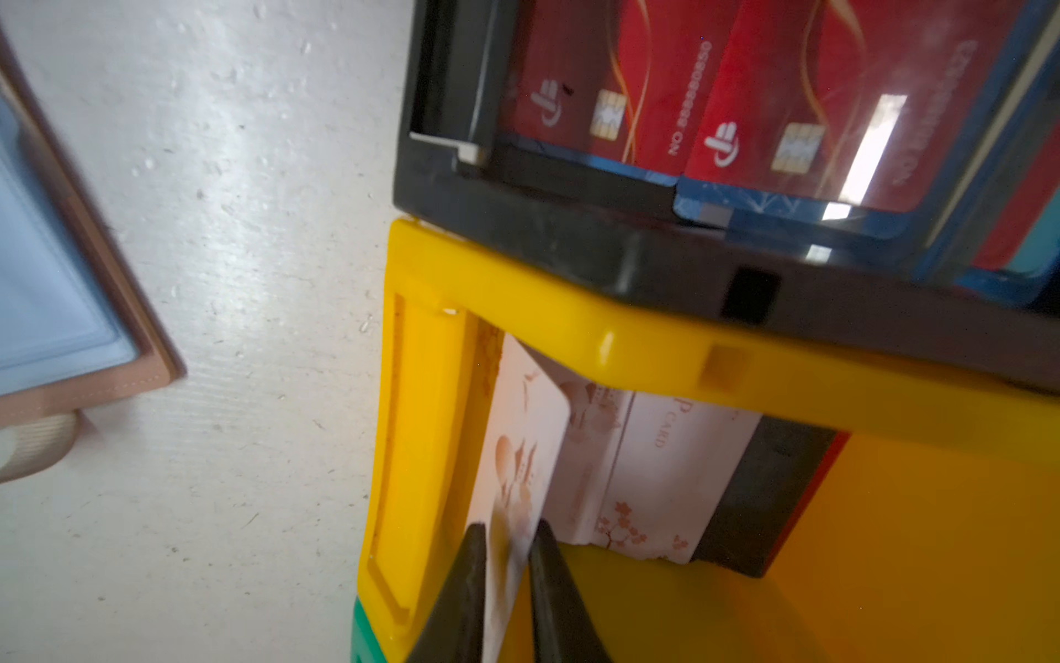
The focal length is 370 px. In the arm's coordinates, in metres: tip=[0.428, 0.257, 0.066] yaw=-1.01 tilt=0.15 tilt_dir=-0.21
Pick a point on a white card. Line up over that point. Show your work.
White card: at (518, 454)
Going straight down, the gripper lands at: (500, 417)
Gap right in the picture: about 0.000 m
Gap up in the picture: about 0.027 m (measured in the arm's xy plane; from this camera angle, the point appears below the landing spot)
Picture right, in the arm's axes = (cos(yaw), sin(yaw)) = (cos(-1.01), sin(-1.01)) = (0.532, -0.847)
Picture up, in the arm's axes = (-sin(yaw), cos(yaw)) = (0.847, 0.532)
Move = gap right * picture right + gap up * picture up = 0.000 * (0.532, -0.847) + 0.027 * (0.847, 0.532) = (0.023, 0.014) m
New position = tip + move = (0.428, 0.257) + (0.023, 0.014) = (0.451, 0.271) m
Distance to move = sqrt(0.023^2 + 0.014^2) = 0.027 m
Lined up to begin with (within 0.02 m)? 0.027 >= 0.02, so no
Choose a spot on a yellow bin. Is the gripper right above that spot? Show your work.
Yellow bin: at (574, 344)
Going straight down, the gripper lands at: (500, 417)
Gap right in the picture: about 0.005 m
Gap up in the picture: about 0.062 m
Picture right, in the arm's axes = (cos(yaw), sin(yaw)) = (cos(-1.01), sin(-1.01)) = (0.532, -0.847)
Picture up, in the arm's axes = (-sin(yaw), cos(yaw)) = (0.847, 0.532)
Move = gap right * picture right + gap up * picture up = 0.005 * (0.532, -0.847) + 0.062 * (0.847, 0.532) = (0.055, 0.029) m
New position = tip + move = (0.428, 0.257) + (0.055, 0.029) = (0.483, 0.286) m
Distance to move = sqrt(0.055^2 + 0.029^2) = 0.062 m
Lined up (within 0.02 m)? 0.062 >= 0.02, so no
